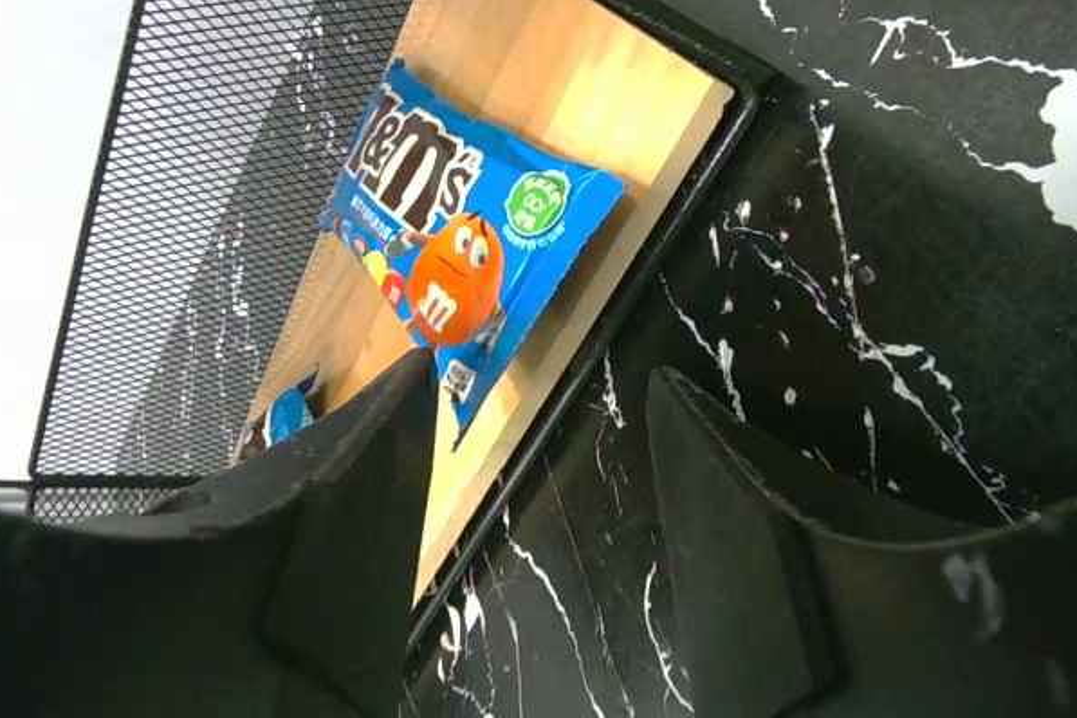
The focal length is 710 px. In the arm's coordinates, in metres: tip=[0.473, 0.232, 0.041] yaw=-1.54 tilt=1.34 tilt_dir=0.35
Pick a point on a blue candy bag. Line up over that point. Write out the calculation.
Blue candy bag: at (469, 222)
Where the gripper would land: (624, 395)
Error right in the picture ≈ -0.012 m
Error up in the picture ≈ 0.038 m
Picture right, in the arm's axes = (cos(yaw), sin(yaw)) = (cos(-1.54), sin(-1.54)) = (0.031, -1.000)
Picture up, in the arm's axes = (-sin(yaw), cos(yaw)) = (1.000, 0.031)
Move = error right * picture right + error up * picture up = -0.012 * (0.031, -1.000) + 0.038 * (1.000, 0.031) = (0.038, 0.013) m
Goal = tip + move = (0.473, 0.232) + (0.038, 0.013) = (0.511, 0.245) m
Distance to move = sqrt(0.038^2 + 0.013^2) = 0.040 m
Already lined up (within 0.02 m)? 0.040 >= 0.02, so no
